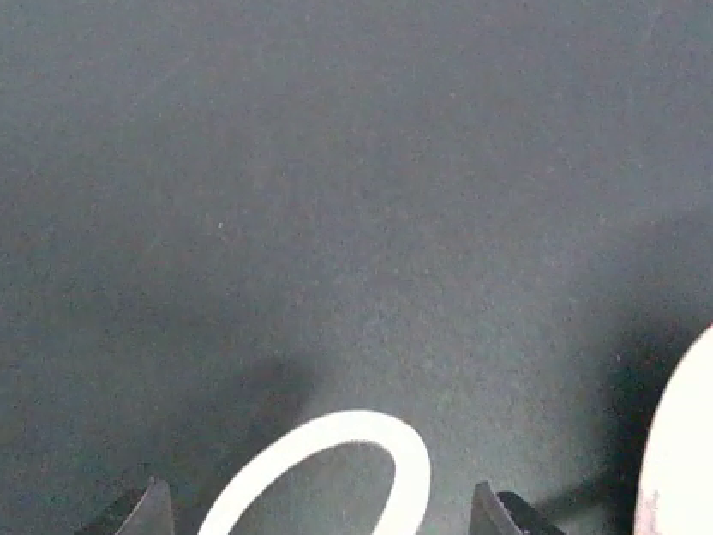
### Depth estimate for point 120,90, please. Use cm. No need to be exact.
14 centimeters

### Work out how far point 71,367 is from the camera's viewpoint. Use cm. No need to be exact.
12 centimeters

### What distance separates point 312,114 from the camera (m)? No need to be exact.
0.15 meters

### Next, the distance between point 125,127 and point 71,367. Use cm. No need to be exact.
5 centimeters

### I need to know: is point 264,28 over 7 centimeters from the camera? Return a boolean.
true

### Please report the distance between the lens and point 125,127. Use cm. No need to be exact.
13 centimeters

